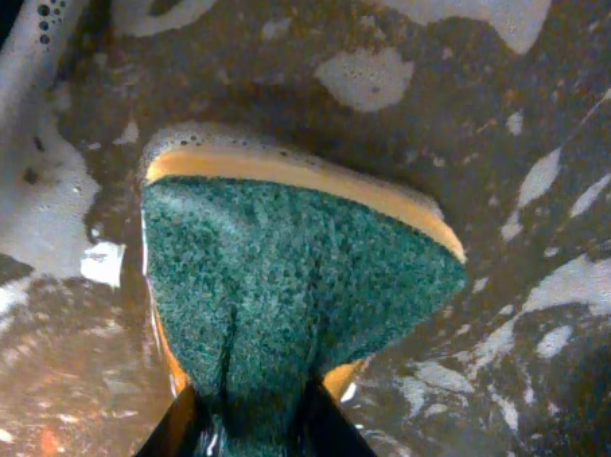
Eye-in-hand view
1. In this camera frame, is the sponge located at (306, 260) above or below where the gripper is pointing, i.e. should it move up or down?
up
